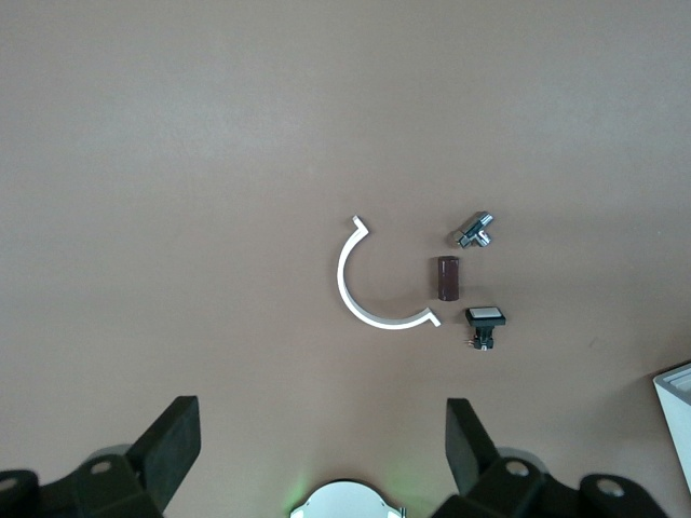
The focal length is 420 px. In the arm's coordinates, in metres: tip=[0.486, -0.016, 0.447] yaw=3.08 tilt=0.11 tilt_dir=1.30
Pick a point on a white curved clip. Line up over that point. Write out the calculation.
White curved clip: at (361, 232)
Spot straight below the gripper: (348, 248)
Offset right in the picture: about 0.019 m
Offset up in the picture: about 0.022 m
Picture right, in the arm's axes = (cos(yaw), sin(yaw)) = (cos(3.08), sin(3.08)) = (-0.998, 0.062)
Picture up, in the arm's axes = (-sin(yaw), cos(yaw)) = (-0.062, -0.998)
Move = offset right * picture right + offset up * picture up = 0.019 * (-0.998, 0.062) + 0.022 * (-0.062, -0.998) = (-0.020, -0.021) m
Target = tip + move = (0.486, -0.016) + (-0.020, -0.021) = (0.466, -0.037) m
Distance to move = sqrt((-0.020)^2 + (-0.021)^2) = 0.029 m
Lined up to begin with (within 0.02 m)? 0.029 >= 0.02, so no
